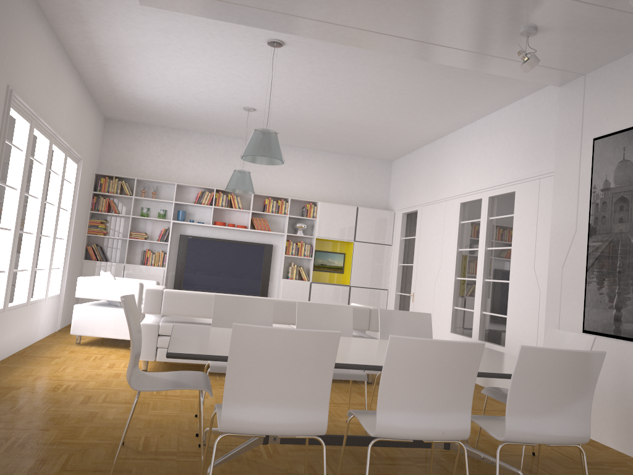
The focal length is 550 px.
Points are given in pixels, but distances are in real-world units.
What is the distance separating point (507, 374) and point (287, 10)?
10.9 ft

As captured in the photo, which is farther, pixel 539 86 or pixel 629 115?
pixel 539 86

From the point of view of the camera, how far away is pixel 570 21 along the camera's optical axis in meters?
4.31

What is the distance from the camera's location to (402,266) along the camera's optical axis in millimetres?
10053

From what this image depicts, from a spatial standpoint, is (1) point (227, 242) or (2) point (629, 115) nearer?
(2) point (629, 115)

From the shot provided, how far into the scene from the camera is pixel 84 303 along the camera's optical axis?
698cm

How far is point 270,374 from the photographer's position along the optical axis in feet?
7.73

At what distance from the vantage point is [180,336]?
3.21 metres

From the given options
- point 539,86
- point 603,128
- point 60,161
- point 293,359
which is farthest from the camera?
point 60,161

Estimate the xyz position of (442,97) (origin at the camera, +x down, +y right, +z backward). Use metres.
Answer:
(-1.60, 1.58, -6.83)

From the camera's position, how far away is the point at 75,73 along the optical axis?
7.10 m

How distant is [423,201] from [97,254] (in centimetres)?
550

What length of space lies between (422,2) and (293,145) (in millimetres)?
6160

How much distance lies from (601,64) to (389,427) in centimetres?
416

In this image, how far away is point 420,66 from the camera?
19.5 feet

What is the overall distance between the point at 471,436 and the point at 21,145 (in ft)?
16.3

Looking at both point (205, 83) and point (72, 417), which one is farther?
point (205, 83)

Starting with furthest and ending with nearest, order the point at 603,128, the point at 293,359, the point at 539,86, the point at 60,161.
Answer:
the point at 60,161 > the point at 539,86 > the point at 603,128 > the point at 293,359

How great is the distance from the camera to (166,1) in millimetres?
4637

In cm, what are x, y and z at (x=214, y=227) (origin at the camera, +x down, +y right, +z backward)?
(2, -180, -969)

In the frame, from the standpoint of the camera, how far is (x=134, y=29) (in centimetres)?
570

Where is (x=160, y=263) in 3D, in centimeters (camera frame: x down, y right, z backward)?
(64, -268, -939)

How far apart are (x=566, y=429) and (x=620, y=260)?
7.89 ft
